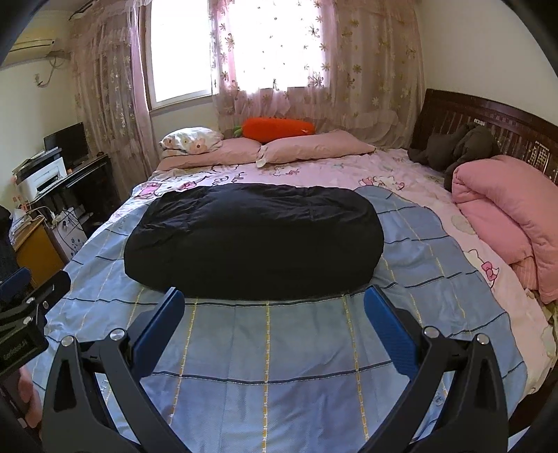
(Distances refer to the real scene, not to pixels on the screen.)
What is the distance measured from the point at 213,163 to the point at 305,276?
1014 mm

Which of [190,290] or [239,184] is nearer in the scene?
[190,290]

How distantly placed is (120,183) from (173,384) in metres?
1.84

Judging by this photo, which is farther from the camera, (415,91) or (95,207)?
(95,207)

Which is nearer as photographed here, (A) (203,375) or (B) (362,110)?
(A) (203,375)

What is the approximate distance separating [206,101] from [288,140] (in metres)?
0.73

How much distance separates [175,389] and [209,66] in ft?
5.49

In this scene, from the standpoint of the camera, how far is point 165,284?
1.350 feet

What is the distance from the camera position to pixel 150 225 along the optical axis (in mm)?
449

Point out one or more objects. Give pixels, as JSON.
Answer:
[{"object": "folded pink quilt", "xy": [505, 223]}]

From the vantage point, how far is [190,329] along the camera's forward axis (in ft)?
1.18

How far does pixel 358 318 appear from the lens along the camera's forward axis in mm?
357

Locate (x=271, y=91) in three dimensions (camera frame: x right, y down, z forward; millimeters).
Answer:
(-33, -937, 1260)

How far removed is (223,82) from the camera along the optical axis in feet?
3.90

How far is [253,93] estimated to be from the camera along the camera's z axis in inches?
49.58

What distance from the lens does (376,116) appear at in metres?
1.30

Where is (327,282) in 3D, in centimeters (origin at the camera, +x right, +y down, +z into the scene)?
(9.8, 10.5, 39.1)

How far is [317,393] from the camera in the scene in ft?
0.82
